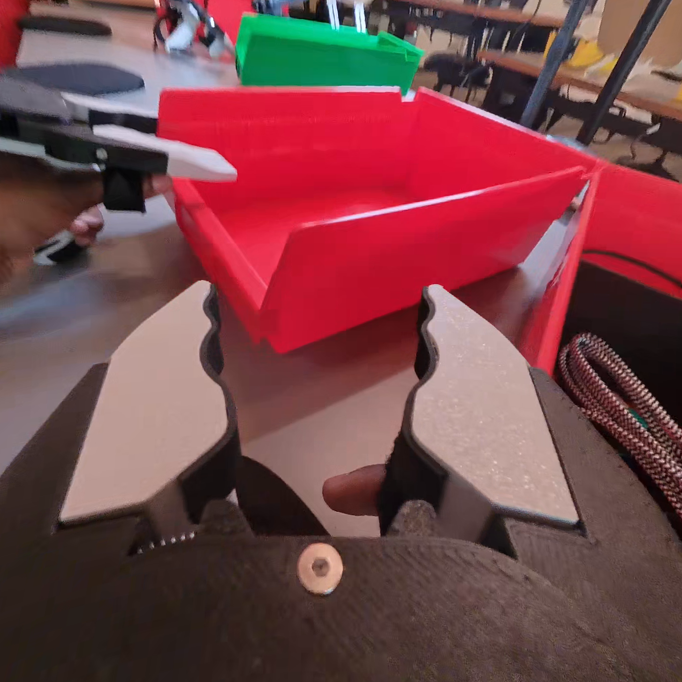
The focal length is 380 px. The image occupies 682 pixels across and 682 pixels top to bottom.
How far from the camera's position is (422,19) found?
202.7 cm

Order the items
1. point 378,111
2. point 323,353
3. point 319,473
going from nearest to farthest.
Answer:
point 319,473 → point 323,353 → point 378,111

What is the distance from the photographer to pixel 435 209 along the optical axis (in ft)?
0.665

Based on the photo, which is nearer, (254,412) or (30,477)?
(30,477)

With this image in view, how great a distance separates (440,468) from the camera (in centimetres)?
7.1

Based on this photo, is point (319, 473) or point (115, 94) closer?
point (319, 473)

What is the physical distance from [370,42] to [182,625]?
0.926 m

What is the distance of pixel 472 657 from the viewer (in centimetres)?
4.7

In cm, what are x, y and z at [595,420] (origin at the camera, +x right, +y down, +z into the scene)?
(13.1, 4.0, 20.8)

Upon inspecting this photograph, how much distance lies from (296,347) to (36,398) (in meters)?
0.141

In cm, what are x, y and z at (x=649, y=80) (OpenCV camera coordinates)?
(136.4, -116.0, 166.1)

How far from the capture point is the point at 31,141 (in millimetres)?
181

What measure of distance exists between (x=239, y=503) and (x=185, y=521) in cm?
10.0

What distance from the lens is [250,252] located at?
30.5 cm

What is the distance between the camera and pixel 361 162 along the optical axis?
400 millimetres

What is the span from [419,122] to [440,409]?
0.419m

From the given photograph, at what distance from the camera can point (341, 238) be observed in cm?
17.5
